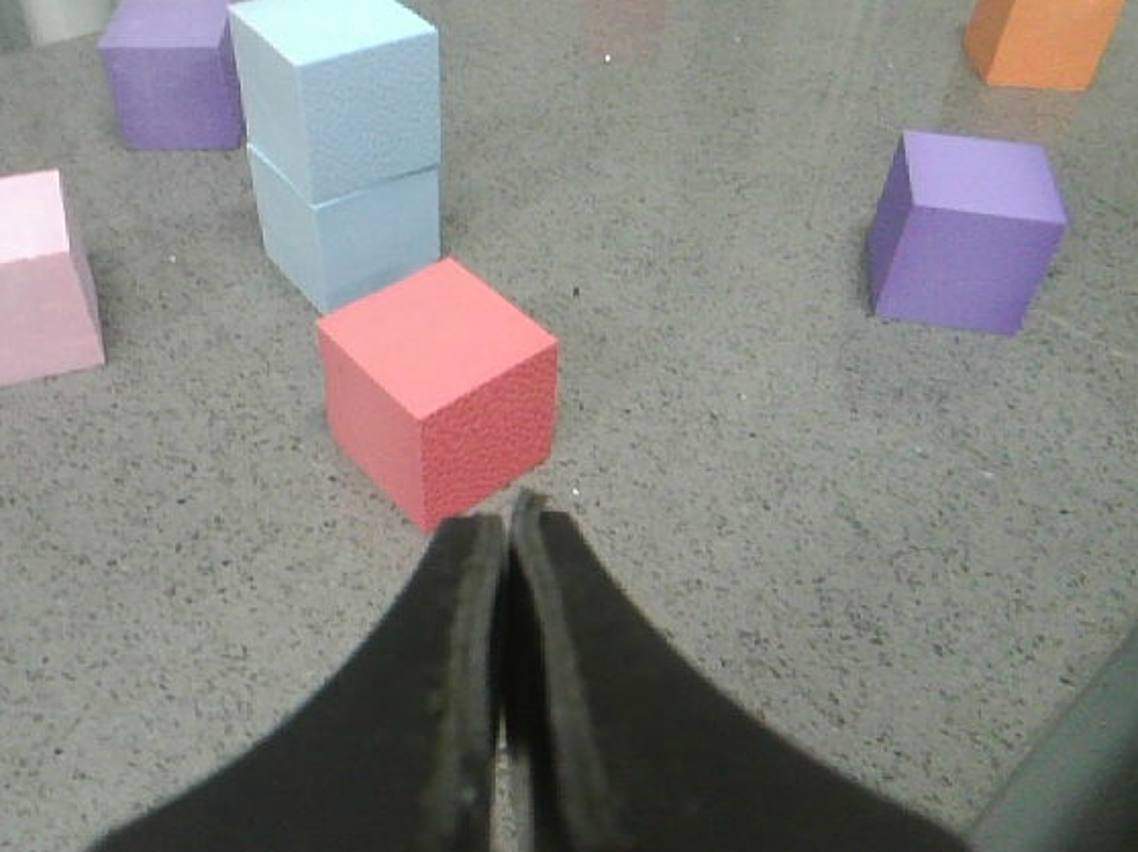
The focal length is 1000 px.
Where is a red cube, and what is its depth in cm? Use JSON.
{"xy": [443, 416], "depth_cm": 31.9}
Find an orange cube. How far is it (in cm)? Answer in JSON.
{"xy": [1047, 19], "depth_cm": 58.5}
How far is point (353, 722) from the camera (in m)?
0.071
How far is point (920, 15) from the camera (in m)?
0.687
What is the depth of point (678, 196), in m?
0.517
